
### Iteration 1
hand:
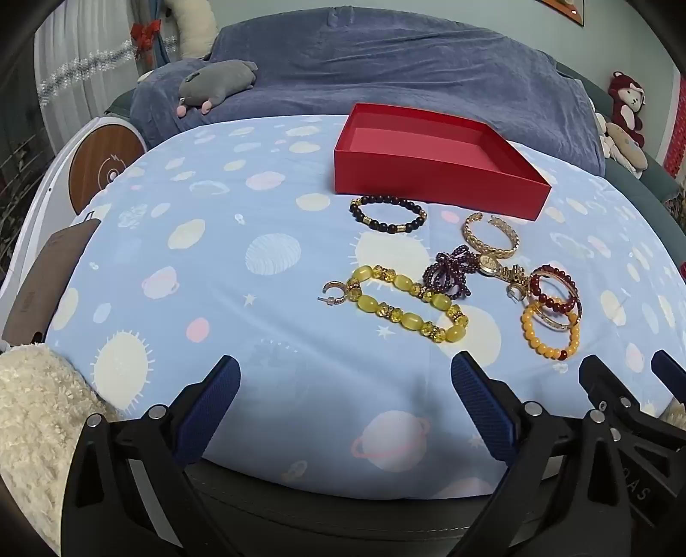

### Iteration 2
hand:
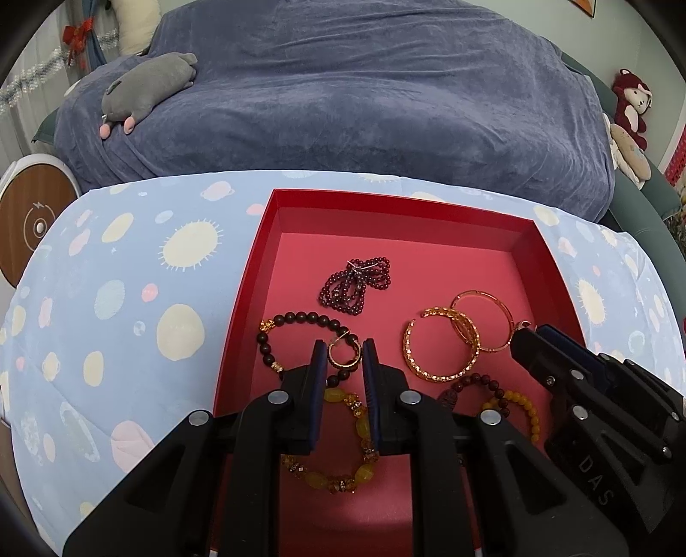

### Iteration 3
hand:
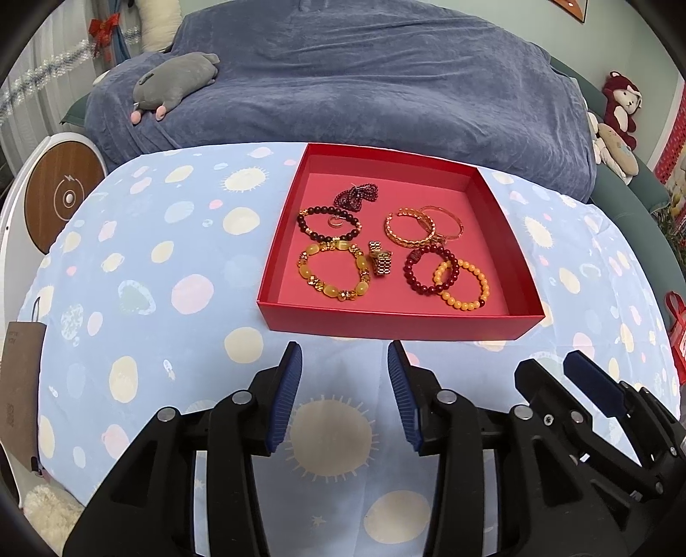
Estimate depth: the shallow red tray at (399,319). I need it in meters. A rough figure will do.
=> 0.18 m
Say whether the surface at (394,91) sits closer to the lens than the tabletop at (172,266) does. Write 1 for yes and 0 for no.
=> 0
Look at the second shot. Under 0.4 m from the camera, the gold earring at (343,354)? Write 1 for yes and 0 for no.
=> 1
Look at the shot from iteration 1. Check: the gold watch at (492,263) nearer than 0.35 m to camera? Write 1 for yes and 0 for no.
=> 1
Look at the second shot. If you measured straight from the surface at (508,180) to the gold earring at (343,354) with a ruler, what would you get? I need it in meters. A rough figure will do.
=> 0.79 m
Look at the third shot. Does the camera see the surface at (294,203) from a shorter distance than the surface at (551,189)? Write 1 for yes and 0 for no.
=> 1
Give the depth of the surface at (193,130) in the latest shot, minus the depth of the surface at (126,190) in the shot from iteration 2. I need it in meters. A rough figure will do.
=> 0.42 m
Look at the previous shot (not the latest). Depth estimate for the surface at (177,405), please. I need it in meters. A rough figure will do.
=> 0.14 m
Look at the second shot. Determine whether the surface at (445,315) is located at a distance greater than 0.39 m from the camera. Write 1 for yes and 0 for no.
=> 0
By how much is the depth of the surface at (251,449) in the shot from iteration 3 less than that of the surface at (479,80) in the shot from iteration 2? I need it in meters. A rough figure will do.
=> 0.64 m
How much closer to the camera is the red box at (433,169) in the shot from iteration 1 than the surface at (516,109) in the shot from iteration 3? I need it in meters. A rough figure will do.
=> 0.58 m
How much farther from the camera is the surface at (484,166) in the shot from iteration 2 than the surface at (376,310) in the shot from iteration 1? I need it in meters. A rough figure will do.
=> 0.47 m
